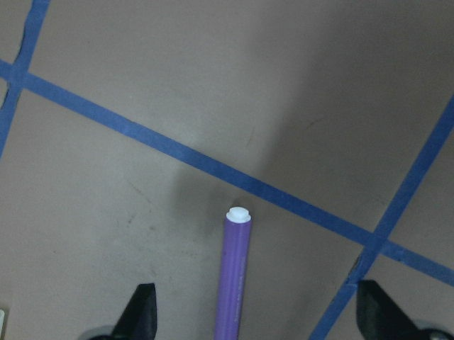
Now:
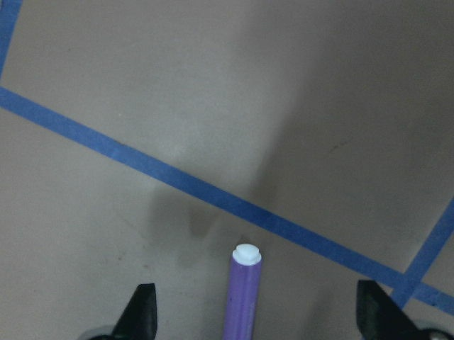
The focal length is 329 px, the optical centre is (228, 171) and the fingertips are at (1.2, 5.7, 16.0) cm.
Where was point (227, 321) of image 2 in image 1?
[222, 274]
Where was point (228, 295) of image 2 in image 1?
[223, 250]
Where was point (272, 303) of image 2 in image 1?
[261, 258]
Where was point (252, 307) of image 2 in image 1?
[243, 260]
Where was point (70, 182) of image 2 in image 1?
[87, 155]
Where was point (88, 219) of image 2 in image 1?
[102, 187]
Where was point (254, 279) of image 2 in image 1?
[244, 235]
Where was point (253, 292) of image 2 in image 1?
[244, 246]
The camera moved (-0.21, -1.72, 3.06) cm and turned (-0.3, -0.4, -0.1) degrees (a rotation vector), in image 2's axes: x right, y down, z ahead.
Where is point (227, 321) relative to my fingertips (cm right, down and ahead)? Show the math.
Match in image 1: (222, 274)
Lens distortion: small
Without the rotation = (222, 274) rotated by (0.3, 0.4, 0.1) degrees = (224, 272)
Parallax in y = 272 - 321 = -49 px
Pixels from centre = 272 - 171 = 101 px
Depth = (focal length * move down - pixels from centre * move ahead) / parallax = (329 * (-1.72) - 101 * 3.06) / (-49) = (-565.88 - 309.06) / (-49) = -874.94 / (-49) = 17.9 cm
Right of the camera = (x - centre x) * depth / focal length = (227 - 228) * 17.9 / 329 = -0.1 cm
Down from the camera = (y - centre y) * depth / focal length = (321 - 171) * 17.9 / 329 = 8.2 cm
From the fingertips = (right, down, depth) - fingertips = (-0.1, 8.2, 17.9) - (1.2, 5.7, 16.0) = (-1.3, 2.5, 1.9) cm
Between the fingers? no
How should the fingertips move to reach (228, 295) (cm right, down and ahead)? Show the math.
Match in image 1: (223, 250)
Lens distortion: small
Without the rotation = (223, 250) rotated by (0.3, 0.4, 0.1) degrees = (225, 248)
Parallax in y = 248 - 295 = -47 px
Pixels from centre = 248 - 171 = 77 px
Depth = (focal length * move down - pixels from centre * move ahead) / parallax = (329 * (-1.72) - 77 * 3.06) / (-47) = (-565.88 - 235.62) / (-47) = -801.5 / (-47) = 17.1 cm
Right of the camera = (x - centre x) * depth / focal length = (228 - 228) * 17.1 / 329 = 0.0 cm
Down from the camera = (y - centre y) * depth / focal length = (295 - 171) * 17.1 / 329 = 6.4 cm
From the fingertips = (right, down, depth) - fingertips = (0.0, 6.4, 17.1) - (1.2, 5.7, 16.0) = (-1.2, 0.7, 1.1) cm
Between the fingers? maybe
